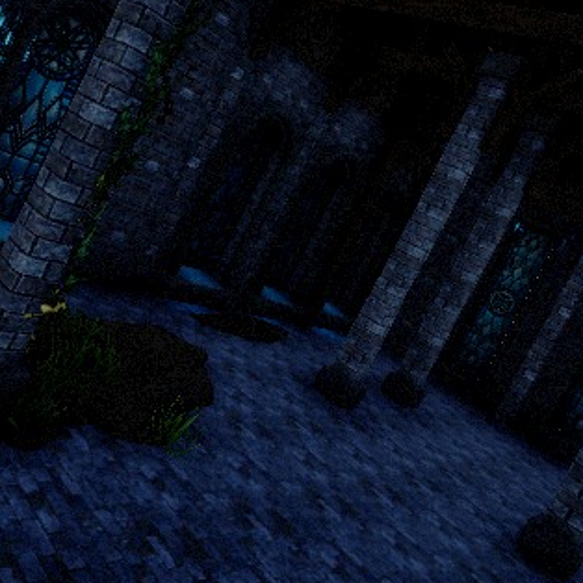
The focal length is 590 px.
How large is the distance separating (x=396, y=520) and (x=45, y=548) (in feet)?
17.4

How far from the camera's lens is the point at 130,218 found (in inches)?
430

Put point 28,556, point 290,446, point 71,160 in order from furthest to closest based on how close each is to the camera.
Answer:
point 290,446, point 71,160, point 28,556

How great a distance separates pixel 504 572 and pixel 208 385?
4.59m

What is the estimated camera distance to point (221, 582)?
570 cm

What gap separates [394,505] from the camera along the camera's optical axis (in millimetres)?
9316

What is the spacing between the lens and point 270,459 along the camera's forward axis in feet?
27.7

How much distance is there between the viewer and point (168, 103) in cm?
1023

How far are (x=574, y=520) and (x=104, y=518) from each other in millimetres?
7384

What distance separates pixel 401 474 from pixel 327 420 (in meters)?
1.39

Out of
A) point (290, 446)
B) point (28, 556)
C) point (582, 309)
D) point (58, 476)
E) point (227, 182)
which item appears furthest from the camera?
point (582, 309)

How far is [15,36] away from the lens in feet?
24.9

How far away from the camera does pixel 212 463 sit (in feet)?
24.6

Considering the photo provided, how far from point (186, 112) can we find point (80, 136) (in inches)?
231

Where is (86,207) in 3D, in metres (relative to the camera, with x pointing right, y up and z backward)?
(-2.02, 0.83, -5.52)

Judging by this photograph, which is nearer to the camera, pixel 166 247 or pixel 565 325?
pixel 166 247

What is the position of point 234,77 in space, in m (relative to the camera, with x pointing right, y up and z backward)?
(-1.12, 4.20, -11.03)

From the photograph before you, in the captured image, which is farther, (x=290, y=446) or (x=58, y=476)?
(x=290, y=446)

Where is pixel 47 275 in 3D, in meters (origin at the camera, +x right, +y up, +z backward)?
(-2.40, 0.16, -5.55)

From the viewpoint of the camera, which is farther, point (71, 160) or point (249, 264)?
point (249, 264)

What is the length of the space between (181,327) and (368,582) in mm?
5779

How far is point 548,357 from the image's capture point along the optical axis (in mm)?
18154

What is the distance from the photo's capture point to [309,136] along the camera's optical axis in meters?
13.6
